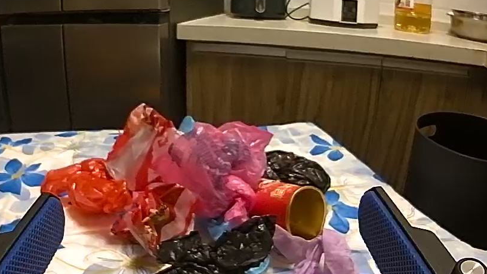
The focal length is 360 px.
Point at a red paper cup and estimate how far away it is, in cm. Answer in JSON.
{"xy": [291, 208], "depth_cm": 34.9}
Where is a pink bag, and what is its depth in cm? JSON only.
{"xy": [216, 162], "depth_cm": 35.1}
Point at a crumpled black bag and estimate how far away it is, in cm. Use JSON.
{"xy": [216, 269], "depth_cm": 26.7}
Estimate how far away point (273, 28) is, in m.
1.06
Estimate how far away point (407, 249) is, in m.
0.08
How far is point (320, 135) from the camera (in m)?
0.69
